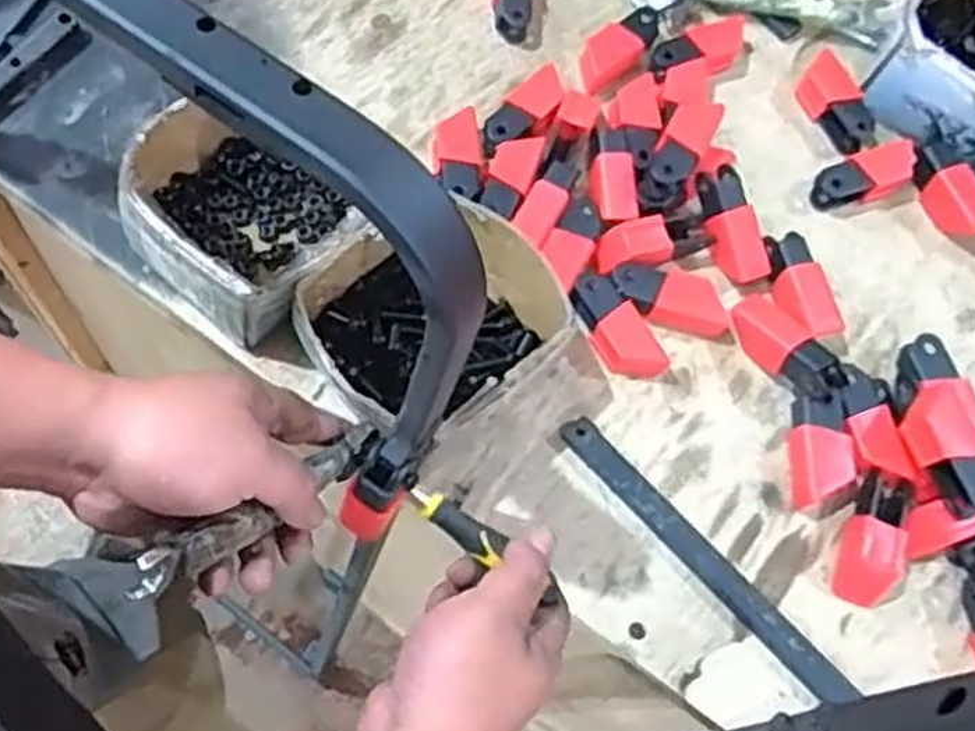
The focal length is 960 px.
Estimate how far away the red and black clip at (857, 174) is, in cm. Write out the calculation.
Opposite edges: (810, 200), (916, 157)
Physical size ≈ 8.9 cm
Size in pixels = sqrt((916 - 810)^2 + (200 - 157)^2) = 114 px
Depth = focal length * physical size / size in pixels = 960 * 8.9 / 114 = 74.9 cm
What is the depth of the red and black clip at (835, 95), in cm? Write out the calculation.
Opposite edges: (808, 65), (871, 146)
Physical size ≈ 8.3 cm
Size in pixels = sqrt((871 - 808)^2 + (146 - 65)^2) = 103 px
Depth = focal length * physical size / size in pixels = 960 * 8.3 / 103 = 77.4 cm
